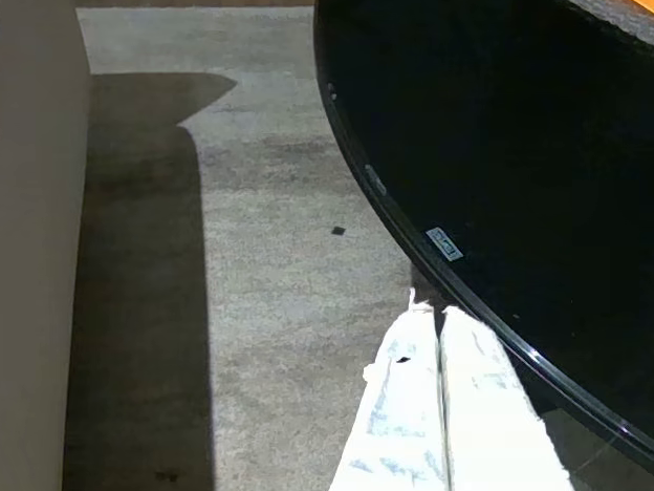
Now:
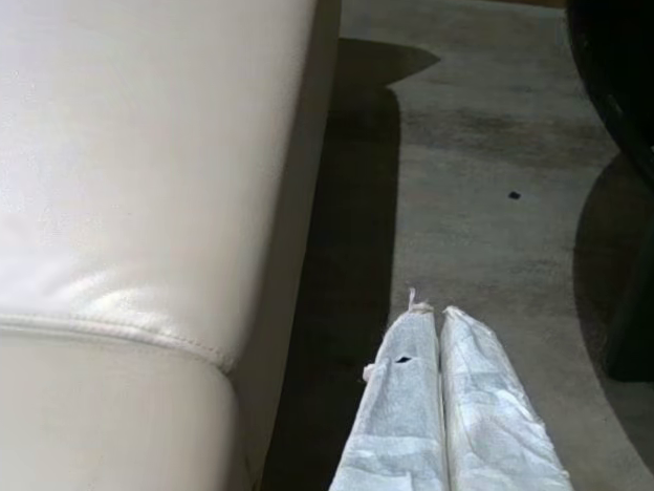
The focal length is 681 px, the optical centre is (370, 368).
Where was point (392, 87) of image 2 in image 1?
[185, 125]
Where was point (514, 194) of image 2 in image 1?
[337, 229]
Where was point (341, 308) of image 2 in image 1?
[153, 409]
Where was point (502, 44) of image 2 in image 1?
[303, 55]
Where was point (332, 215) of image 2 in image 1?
[130, 293]
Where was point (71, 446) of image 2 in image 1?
out of view
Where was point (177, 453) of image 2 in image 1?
out of view
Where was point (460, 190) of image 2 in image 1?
[277, 235]
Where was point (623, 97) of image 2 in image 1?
[386, 165]
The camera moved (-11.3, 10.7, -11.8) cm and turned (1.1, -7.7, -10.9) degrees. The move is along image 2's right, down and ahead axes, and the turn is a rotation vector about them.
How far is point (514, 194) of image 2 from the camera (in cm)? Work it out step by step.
Same point in image 1: (337, 229)
Lens distortion: small
Without the rotation = (337, 229) rotated by (-1.1, 7.7, 10.9) degrees = (454, 247)
Parallax in x = 454 - 514 = -60 px
Pixels from centre = 454 - 370 = 84 px
Depth = (focal length · move right - pixels from centre · move ahead) / parallax = (681 · (-11.3) - 84 · (-11.8)) / (-60) = (-7695.3 - (-991.2)) / (-60) = -6704.1 / (-60) = 111.7 cm
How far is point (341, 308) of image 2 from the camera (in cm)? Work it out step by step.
Same point in image 1: (153, 409)
Lens distortion: small
Without the rotation = (153, 409) rotated by (-1.1, 7.7, 10.9) degrees = (245, 389)
Parallax in x = 245 - 341 = -96 px
Pixels from centre = 245 - 370 = -125 px
Depth = (focal length · move right - pixels from centre · move ahead) / parallax = (681 · (-11.3) - (-125) · (-11.8)) / (-96) = (-7695.3 - 1475) / (-96) = -9170.3 / (-96) = 95.5 cm
